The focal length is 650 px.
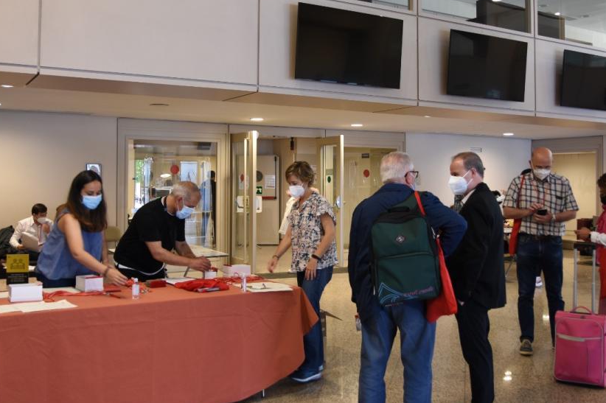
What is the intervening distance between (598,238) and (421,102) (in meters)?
2.32

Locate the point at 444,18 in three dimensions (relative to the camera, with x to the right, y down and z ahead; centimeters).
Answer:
(149, -194, 670)

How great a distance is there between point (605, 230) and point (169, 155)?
723cm

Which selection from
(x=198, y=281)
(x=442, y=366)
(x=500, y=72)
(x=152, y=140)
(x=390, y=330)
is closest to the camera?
(x=390, y=330)

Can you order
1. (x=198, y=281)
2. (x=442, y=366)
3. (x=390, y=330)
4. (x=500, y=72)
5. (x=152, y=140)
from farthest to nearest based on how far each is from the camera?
1. (x=152, y=140)
2. (x=500, y=72)
3. (x=442, y=366)
4. (x=198, y=281)
5. (x=390, y=330)

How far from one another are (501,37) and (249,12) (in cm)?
311

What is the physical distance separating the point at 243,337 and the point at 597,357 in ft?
8.33

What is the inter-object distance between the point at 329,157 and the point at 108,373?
7619 millimetres

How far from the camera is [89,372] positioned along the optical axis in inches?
150

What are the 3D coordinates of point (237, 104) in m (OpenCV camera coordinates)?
(-0.87, -1.28, 8.53)

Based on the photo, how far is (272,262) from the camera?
5.01 meters

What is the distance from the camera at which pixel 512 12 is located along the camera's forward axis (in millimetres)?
7423

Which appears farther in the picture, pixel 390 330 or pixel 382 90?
pixel 382 90

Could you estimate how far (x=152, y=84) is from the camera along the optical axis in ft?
16.6

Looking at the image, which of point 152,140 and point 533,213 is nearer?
point 533,213

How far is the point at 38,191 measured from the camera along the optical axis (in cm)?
949

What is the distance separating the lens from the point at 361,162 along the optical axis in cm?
1339

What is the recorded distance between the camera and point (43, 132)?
944 centimetres

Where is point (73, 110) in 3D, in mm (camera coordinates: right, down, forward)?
(-3257, -1302, 9174)

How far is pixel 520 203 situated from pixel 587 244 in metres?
0.63

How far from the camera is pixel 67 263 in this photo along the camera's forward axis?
14.9 feet

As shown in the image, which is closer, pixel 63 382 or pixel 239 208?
pixel 63 382

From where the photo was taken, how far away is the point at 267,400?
450 cm
